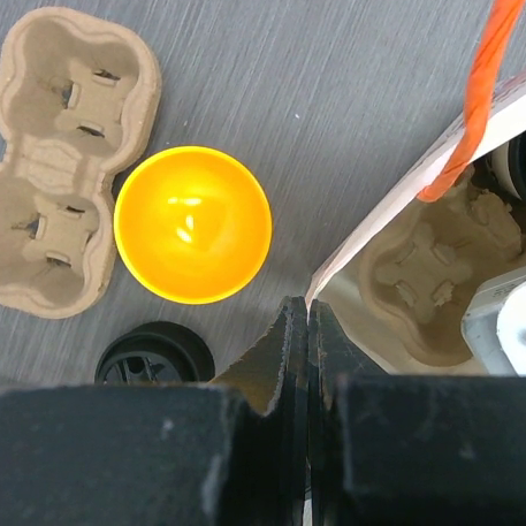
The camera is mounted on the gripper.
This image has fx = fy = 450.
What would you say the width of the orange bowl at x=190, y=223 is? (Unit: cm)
Roughly 11.2 centimetres.
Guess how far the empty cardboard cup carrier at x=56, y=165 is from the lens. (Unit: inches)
About 12.3 inches.
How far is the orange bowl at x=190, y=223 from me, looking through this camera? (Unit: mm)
About 351 millimetres from the camera.
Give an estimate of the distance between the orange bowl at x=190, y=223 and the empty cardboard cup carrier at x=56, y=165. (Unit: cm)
Roughly 9.9 centimetres.
